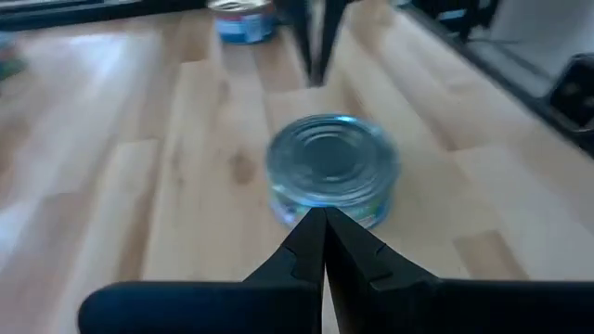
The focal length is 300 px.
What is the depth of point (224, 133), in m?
0.265
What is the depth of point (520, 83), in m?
0.285
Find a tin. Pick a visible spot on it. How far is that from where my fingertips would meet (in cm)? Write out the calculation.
Where the fingertips would meet: pixel (326, 222), depth ≈ 11.0 cm
Tin: pixel (244, 17), depth ≈ 36.7 cm
Ahead = object depth − fingertip depth = 36.7 − 11.0 = 25.7 cm
Right of the fingertips ≈ -7.7 cm
Down from the fingertips ≈ -20.7 cm
Straight-line distance = √(ahead² + right² + down²) = √(25.7² + (-7.7)² + (-20.7)²) = 33.9 cm
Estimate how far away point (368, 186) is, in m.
0.162
